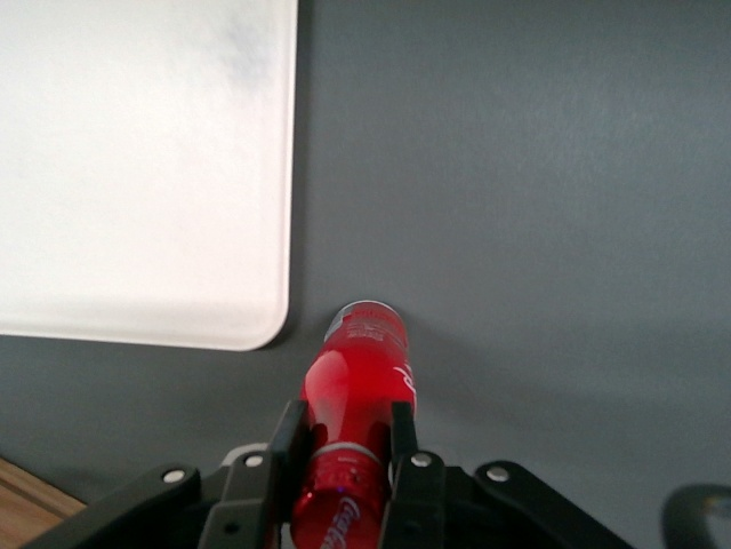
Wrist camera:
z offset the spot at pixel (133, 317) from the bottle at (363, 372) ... 13.8 cm.
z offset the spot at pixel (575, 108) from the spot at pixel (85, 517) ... 19.6 cm.
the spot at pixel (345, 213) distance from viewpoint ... 29.6 cm.
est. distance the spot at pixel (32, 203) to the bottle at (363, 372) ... 28.2 cm.
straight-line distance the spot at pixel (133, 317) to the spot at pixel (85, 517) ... 24.2 cm.
